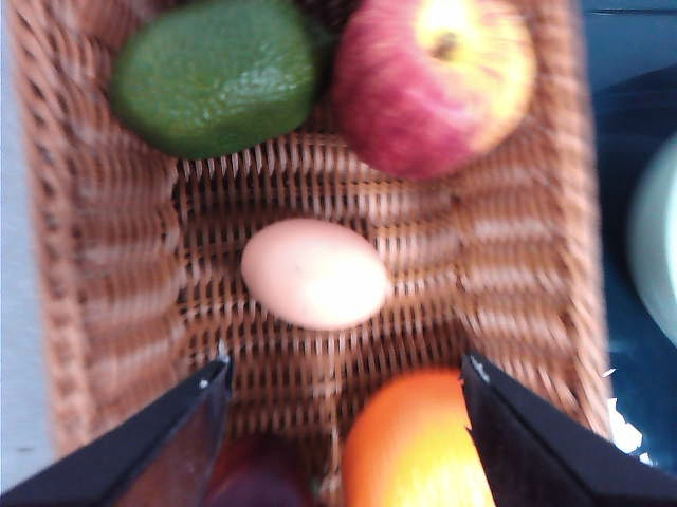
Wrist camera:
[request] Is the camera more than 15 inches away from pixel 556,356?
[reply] nope
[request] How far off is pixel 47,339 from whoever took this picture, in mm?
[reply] 154 millimetres
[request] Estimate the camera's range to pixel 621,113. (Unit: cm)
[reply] 25.7 centimetres
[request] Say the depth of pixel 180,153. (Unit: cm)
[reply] 17.8 centimetres
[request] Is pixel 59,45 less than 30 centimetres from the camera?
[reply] yep
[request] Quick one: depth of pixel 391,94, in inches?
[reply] 6.3 inches
